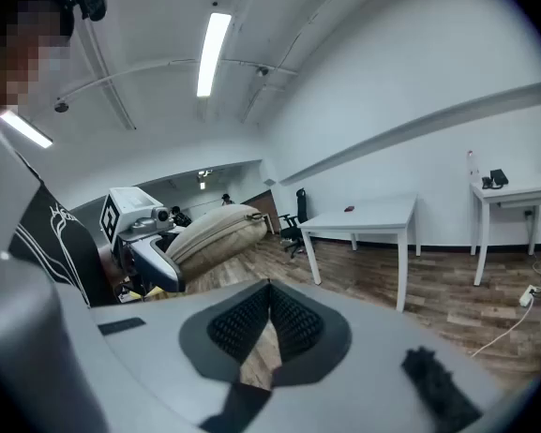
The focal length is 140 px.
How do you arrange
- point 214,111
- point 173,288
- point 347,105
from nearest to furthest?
point 173,288 < point 347,105 < point 214,111

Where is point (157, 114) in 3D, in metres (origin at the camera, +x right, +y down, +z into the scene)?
(-2.395, -2.120, 2.094)

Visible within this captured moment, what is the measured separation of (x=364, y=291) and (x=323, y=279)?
55.7 centimetres

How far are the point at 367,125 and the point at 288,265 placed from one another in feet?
7.890

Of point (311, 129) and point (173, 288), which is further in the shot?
point (311, 129)

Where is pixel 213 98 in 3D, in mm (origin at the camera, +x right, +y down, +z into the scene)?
(-1147, -2328, 2181)

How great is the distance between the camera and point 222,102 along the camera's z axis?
238.6 centimetres

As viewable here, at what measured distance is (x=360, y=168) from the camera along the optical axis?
169.7cm

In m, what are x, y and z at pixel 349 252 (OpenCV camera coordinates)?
(1.281, 0.600, 2.116)

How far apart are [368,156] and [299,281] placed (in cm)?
193.3

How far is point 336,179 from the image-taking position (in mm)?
2126

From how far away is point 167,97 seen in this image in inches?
71.18

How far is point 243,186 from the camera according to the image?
5.984 m

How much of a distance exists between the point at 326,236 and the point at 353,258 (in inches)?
40.73

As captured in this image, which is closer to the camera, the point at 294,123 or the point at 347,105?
the point at 347,105

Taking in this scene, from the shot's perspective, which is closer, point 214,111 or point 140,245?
point 140,245

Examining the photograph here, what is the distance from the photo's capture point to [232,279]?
249.3 cm

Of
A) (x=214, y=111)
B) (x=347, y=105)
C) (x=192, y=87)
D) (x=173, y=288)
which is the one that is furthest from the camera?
(x=214, y=111)

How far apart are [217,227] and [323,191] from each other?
2564 millimetres

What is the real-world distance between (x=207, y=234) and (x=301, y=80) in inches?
111.01

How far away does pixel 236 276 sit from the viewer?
2.554 m

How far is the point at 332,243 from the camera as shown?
270.4 cm

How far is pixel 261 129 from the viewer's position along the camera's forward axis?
3.253 m
